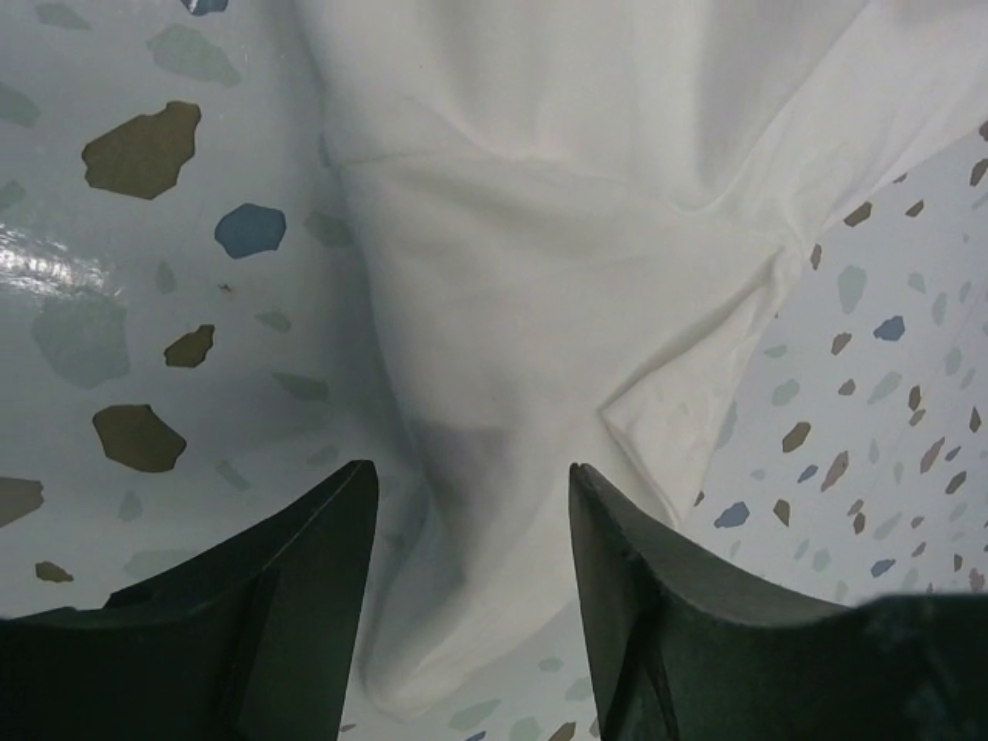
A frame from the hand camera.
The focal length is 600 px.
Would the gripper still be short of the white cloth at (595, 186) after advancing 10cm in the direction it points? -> nope
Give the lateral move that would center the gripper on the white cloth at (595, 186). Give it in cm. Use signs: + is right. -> +3.5
